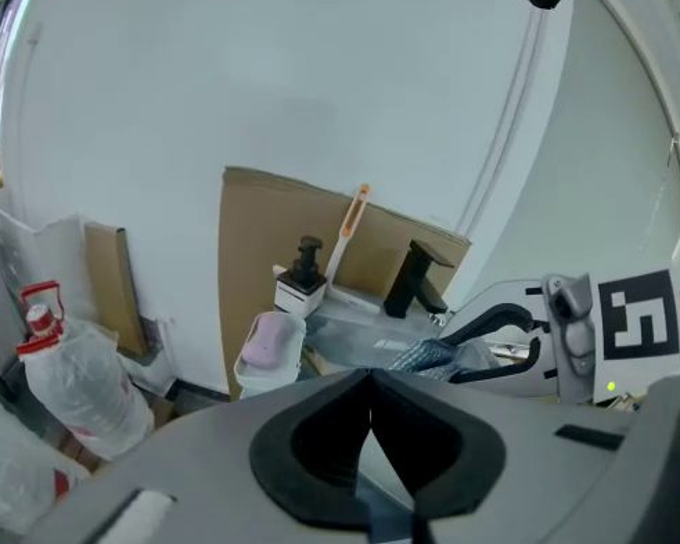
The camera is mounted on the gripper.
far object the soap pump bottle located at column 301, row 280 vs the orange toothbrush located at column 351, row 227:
the orange toothbrush
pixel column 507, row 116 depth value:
34.1 cm
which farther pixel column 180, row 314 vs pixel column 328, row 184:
pixel column 180, row 314
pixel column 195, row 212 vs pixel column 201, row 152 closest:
pixel column 201, row 152
